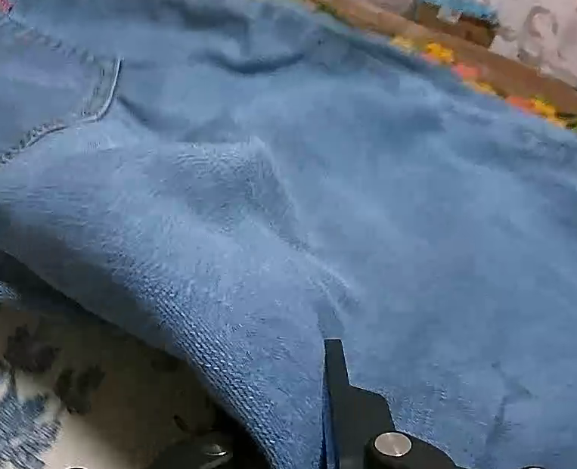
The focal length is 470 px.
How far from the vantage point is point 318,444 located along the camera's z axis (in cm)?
8.0

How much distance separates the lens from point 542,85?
3.617 ft

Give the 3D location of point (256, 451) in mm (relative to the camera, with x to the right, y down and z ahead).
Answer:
(-6, 37, 77)

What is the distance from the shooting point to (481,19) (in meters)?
1.46

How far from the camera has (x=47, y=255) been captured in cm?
9.4

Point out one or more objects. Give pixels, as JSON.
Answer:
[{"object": "pants", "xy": [306, 173]}]

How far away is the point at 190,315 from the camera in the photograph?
0.09m

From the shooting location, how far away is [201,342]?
3.29 inches

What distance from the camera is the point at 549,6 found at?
1427 mm

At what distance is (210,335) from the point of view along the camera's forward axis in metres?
0.09
